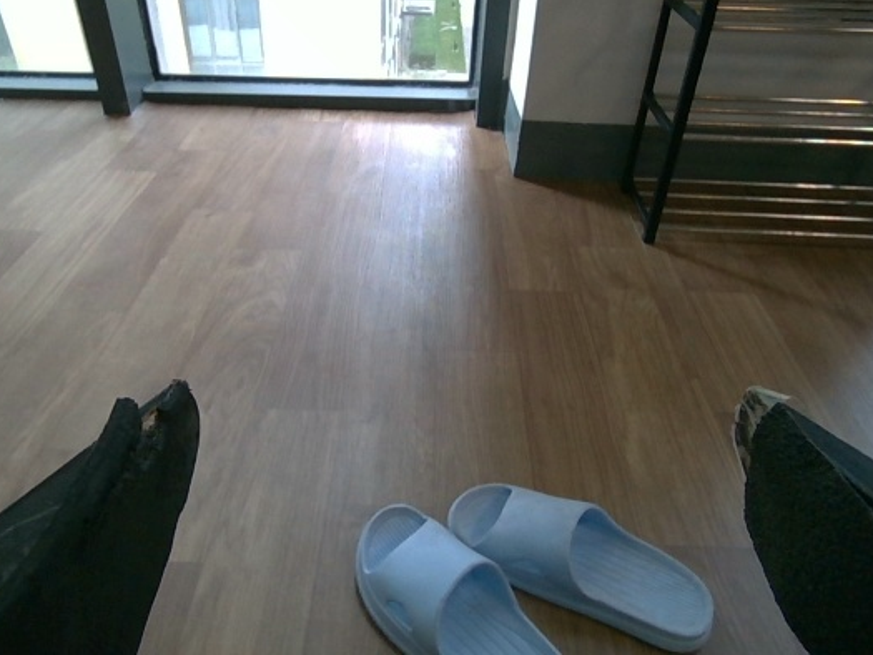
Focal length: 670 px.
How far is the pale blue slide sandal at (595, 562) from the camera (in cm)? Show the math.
True size ≈ 23.1 cm
Opposite edges: (454, 504), (712, 611)
Size in pixels = √((712 - 454)² + (611 - 504)²) = 279 px
Distance = focal length × true size / size in pixels = 670 × 23.1 / 279 = 55.5 cm
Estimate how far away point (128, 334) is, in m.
0.880
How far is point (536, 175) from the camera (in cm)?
130.9
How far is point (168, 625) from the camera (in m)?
0.561
